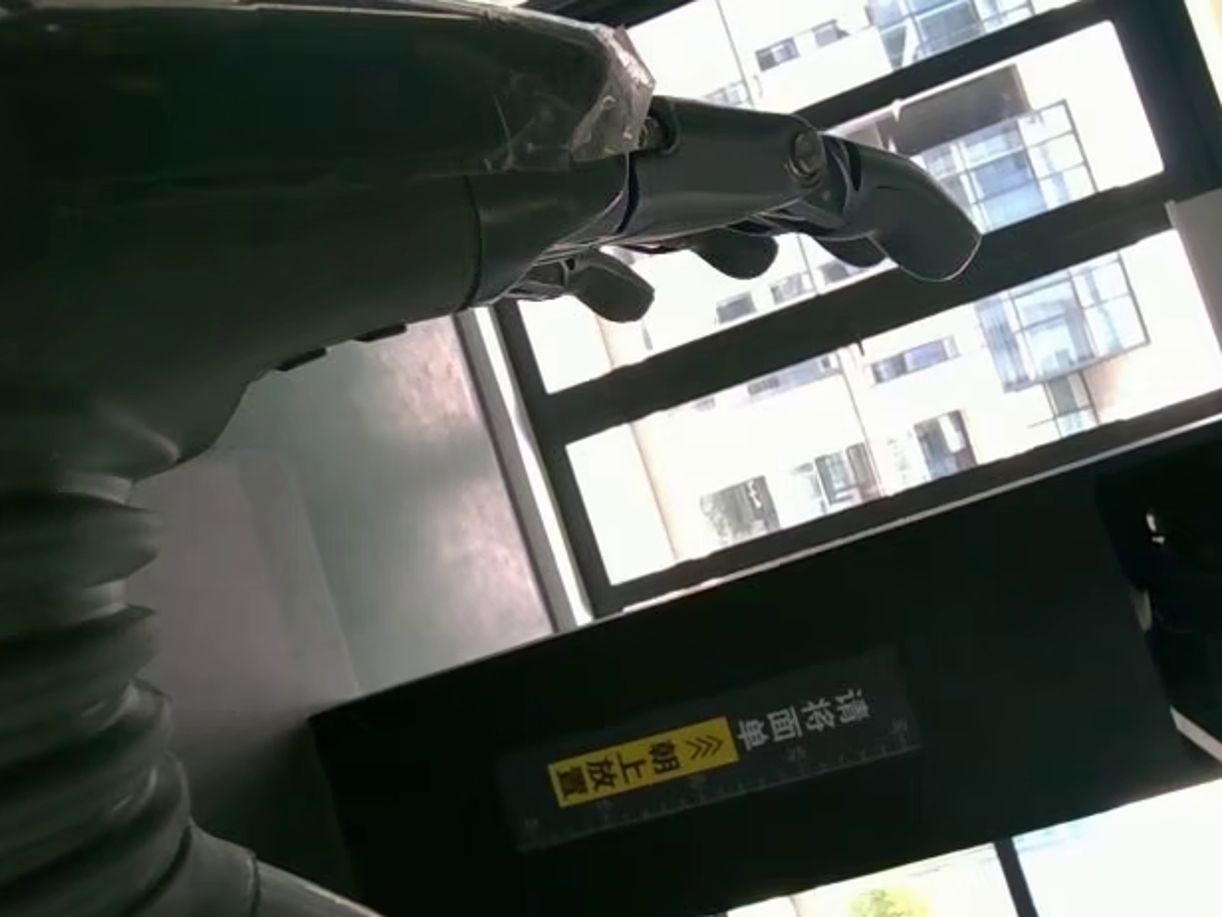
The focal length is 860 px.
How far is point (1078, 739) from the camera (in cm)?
33.3
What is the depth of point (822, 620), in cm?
35.4
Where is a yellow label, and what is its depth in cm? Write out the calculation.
Pixel: (693, 749)
Edges: (552, 786), (732, 738)
Apparent span = √((732 − 552)² + (786 − 738)²) = 186 px
Actual span ≈ 8.3 cm
Distance = focal length × actual span / apparent span = 860 × 8.3 / 186 = 38.4 cm
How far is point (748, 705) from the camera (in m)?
0.358
